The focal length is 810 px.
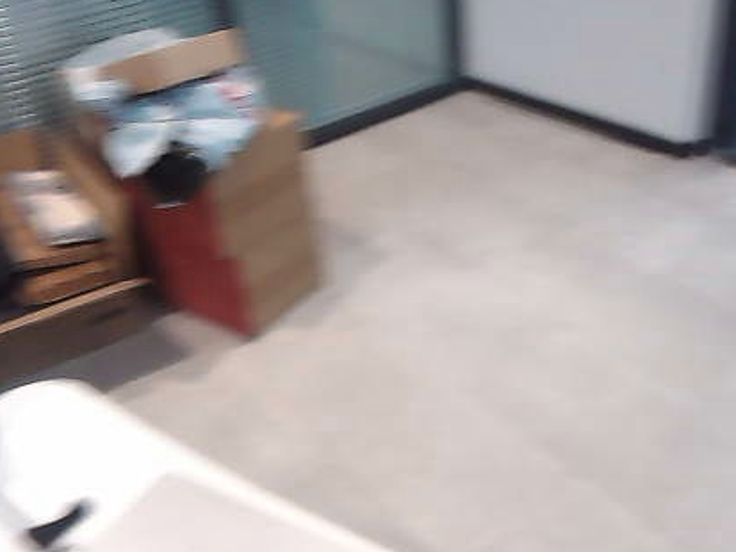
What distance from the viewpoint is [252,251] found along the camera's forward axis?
176.2 cm

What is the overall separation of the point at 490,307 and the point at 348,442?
527mm

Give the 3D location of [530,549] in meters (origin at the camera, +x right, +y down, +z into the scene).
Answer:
(0.261, 0.441, 1.316)

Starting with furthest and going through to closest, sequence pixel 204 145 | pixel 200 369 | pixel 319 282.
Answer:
pixel 319 282
pixel 200 369
pixel 204 145

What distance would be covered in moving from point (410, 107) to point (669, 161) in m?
0.930

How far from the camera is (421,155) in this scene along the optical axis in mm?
2621

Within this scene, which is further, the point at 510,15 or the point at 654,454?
the point at 510,15

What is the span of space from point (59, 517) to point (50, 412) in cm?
12.0

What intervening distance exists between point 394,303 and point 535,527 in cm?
71.0

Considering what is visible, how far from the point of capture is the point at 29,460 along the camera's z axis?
0.611 metres

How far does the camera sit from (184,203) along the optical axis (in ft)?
5.590

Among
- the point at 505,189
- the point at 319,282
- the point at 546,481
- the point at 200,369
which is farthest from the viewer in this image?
the point at 505,189

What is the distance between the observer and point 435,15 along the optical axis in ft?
9.468

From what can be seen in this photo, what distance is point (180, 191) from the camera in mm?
1579

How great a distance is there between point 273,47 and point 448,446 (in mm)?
1513

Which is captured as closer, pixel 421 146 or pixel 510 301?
pixel 510 301

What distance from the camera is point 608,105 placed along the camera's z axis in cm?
258.2

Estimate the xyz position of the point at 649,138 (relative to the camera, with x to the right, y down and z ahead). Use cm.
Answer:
(84.5, -41.5, 248.9)

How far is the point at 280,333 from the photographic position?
73.22 inches

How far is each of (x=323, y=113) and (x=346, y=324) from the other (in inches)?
43.81

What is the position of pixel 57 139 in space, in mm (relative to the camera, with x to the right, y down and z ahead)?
(-843, -371, 2178)

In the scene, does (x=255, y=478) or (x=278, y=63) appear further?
(x=278, y=63)

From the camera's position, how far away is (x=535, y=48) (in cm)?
273.4
